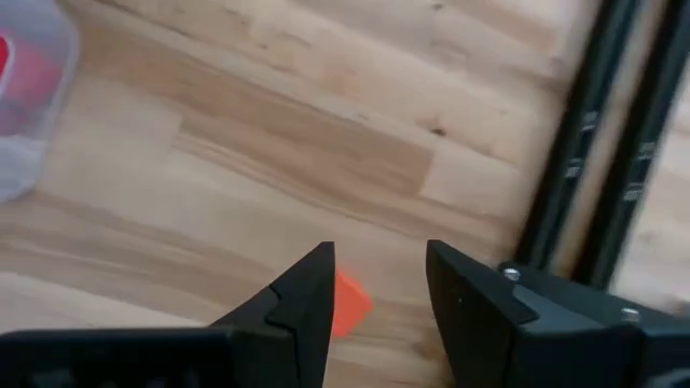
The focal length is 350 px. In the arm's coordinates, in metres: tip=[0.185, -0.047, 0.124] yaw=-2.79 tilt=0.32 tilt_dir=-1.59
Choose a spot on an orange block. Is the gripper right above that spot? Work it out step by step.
Orange block: at (353, 301)
Going straight down, the gripper lands at: (343, 210)
Offset right in the picture ≈ 0.004 m
Offset up in the picture ≈ -0.056 m
Picture right, in the arm's axes = (cos(yaw), sin(yaw)) = (cos(-2.79), sin(-2.79)) = (-0.939, -0.344)
Picture up, in the arm's axes = (-sin(yaw), cos(yaw)) = (0.344, -0.939)
Move = offset right · picture right + offset up · picture up = 0.004 · (-0.939, -0.344) + (-0.056) · (0.344, -0.939) = (-0.023, 0.051) m
Target = tip + move = (0.185, -0.047) + (-0.023, 0.051) = (0.162, 0.004) m
Length of the move = √((-0.023)² + 0.051²) = 0.056 m
Lined up (within 0.02 m)? 0.056 ≥ 0.02, so no
